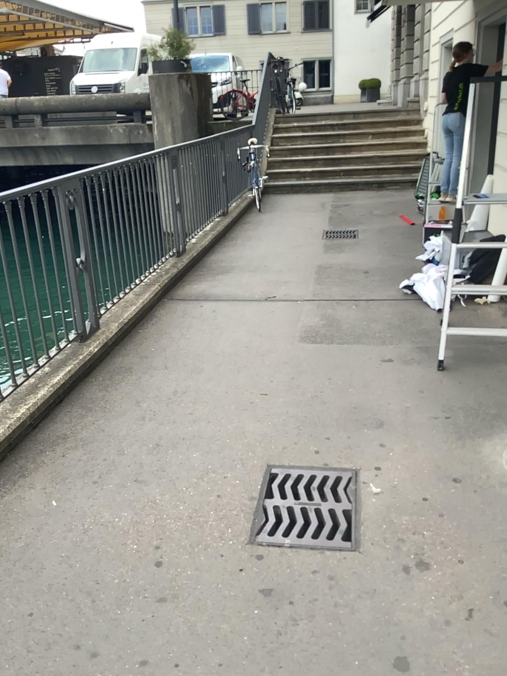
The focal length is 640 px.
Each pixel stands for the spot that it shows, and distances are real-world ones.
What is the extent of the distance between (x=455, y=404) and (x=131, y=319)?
251 centimetres

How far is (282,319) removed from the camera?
15.3 ft

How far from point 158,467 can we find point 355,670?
1321 mm

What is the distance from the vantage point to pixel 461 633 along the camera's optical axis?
1.90 m

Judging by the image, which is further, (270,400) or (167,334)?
(167,334)

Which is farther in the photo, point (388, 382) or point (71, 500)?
point (388, 382)

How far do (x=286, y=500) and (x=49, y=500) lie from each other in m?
0.97

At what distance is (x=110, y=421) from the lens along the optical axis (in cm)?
328

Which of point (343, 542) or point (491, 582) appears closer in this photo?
point (491, 582)

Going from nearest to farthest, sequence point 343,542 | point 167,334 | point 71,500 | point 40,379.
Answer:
point 343,542 → point 71,500 → point 40,379 → point 167,334

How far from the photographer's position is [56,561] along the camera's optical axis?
7.49ft

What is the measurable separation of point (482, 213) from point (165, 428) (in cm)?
218

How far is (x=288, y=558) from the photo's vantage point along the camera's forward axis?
7.46 feet

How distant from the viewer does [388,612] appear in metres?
2.00

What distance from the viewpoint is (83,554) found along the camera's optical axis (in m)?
2.31

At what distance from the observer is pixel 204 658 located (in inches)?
73.2

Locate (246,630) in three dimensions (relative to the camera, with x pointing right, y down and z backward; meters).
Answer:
(-0.02, 0.90, -1.95)

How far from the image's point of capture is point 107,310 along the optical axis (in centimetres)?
454

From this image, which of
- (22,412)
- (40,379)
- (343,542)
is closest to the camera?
(343,542)

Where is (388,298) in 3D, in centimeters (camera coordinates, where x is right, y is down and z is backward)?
(105, -31, -500)

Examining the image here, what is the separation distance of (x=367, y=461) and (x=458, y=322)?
1633mm

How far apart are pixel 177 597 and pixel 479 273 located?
2.59 metres

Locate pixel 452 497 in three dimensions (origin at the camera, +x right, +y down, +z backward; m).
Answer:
(0.79, 0.64, -2.56)
